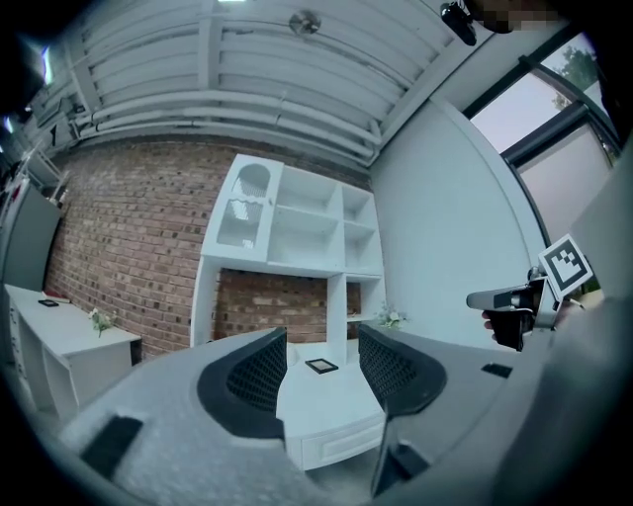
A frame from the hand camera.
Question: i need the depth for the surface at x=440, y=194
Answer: 33.1in or so.

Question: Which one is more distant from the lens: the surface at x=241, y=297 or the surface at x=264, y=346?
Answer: I think the surface at x=241, y=297.

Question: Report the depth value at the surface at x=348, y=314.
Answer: The depth is 40.8in.

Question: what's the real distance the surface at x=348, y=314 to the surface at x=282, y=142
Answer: Close to 66.7in.

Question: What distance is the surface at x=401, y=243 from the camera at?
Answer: The camera is 45.6in from the surface at x=401, y=243.

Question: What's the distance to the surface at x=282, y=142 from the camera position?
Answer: Around 50.4in.

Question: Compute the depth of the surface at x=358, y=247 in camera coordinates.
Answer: Looks like 44.7in.

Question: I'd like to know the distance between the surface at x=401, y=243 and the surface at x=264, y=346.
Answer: Close to 51.2in.

